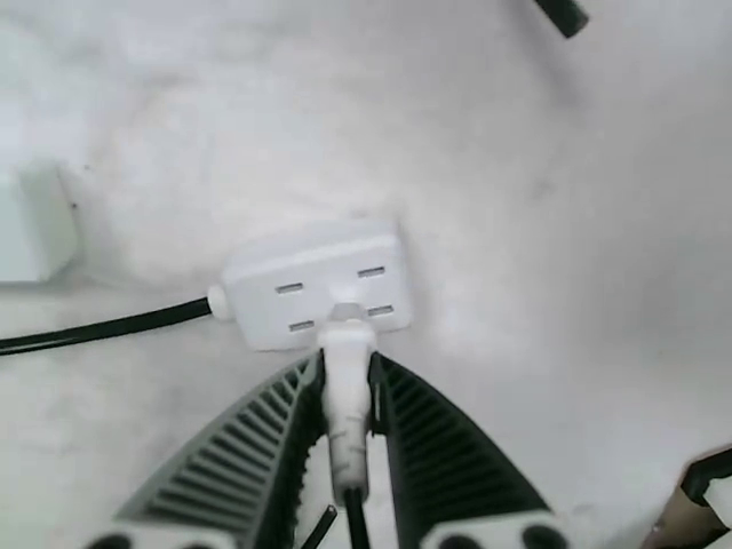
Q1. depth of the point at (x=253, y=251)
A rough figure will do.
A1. 14 cm

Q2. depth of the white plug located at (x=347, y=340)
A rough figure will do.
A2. 13 cm

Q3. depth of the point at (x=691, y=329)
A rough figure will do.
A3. 17 cm

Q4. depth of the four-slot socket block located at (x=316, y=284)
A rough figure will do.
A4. 14 cm

